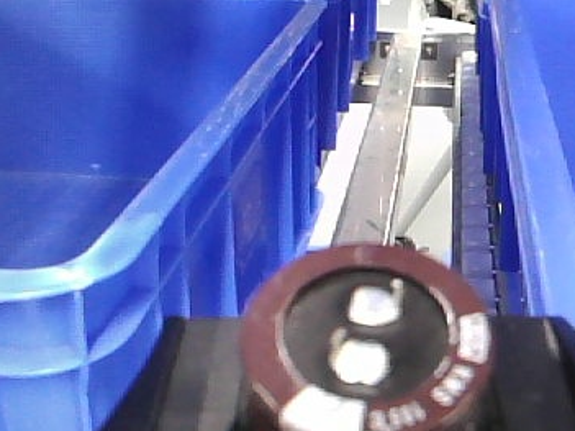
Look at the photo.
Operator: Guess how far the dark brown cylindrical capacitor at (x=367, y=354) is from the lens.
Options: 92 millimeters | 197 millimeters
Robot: 92 millimeters
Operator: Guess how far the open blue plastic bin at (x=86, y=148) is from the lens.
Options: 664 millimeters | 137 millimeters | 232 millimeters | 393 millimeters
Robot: 664 millimeters
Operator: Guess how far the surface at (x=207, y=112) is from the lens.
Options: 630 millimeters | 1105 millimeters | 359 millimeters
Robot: 630 millimeters
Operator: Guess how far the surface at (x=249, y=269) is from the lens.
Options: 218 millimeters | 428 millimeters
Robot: 428 millimeters
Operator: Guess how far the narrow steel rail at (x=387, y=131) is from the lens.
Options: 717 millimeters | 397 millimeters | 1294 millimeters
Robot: 717 millimeters
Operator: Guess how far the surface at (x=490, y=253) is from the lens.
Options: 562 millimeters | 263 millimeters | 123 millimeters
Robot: 562 millimeters
